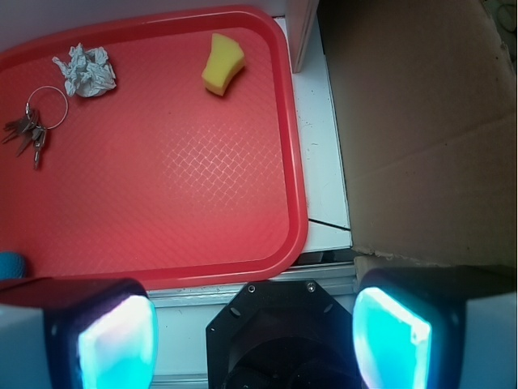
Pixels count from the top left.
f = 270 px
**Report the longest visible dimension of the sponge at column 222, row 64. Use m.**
0.059 m

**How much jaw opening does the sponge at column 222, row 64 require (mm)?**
37 mm

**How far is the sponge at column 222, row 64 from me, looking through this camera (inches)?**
10.8 in

